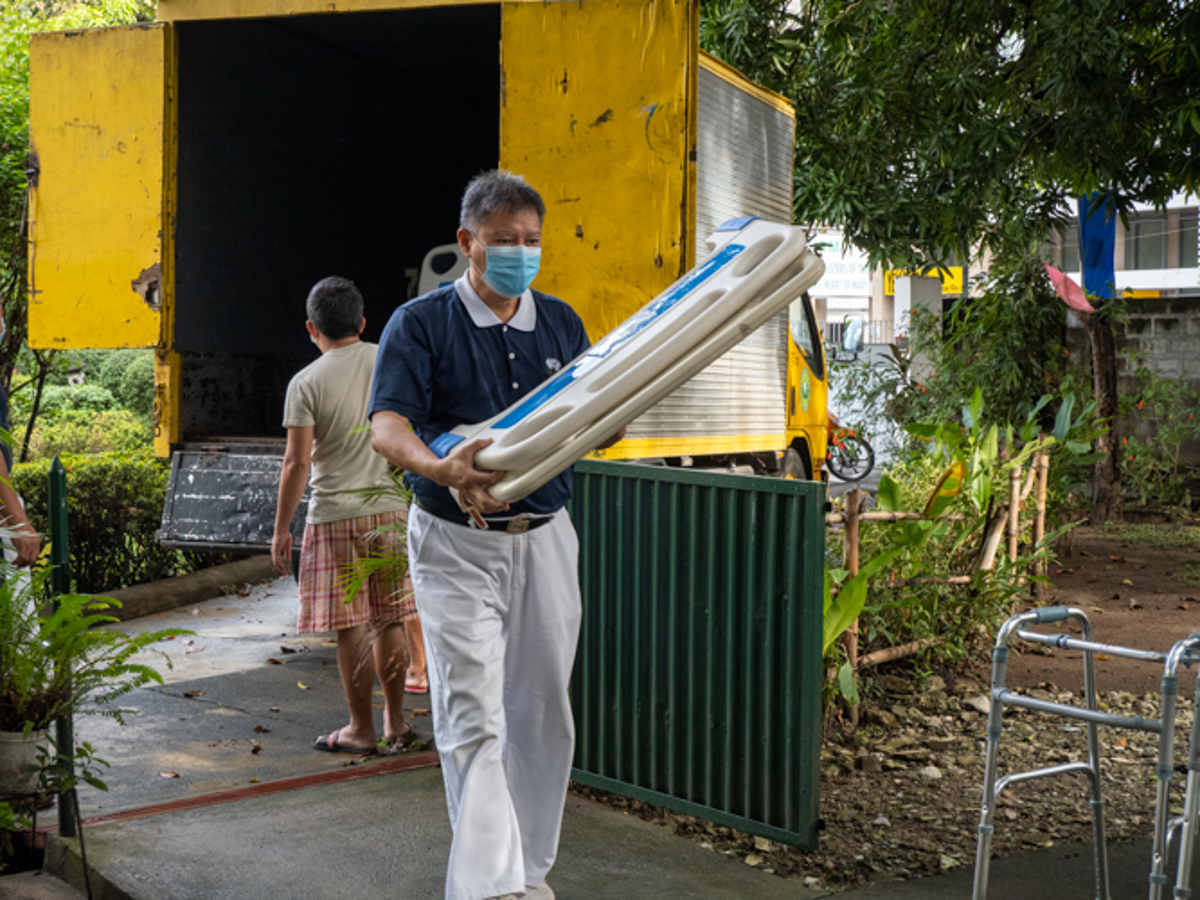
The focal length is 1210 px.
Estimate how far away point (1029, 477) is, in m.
7.422
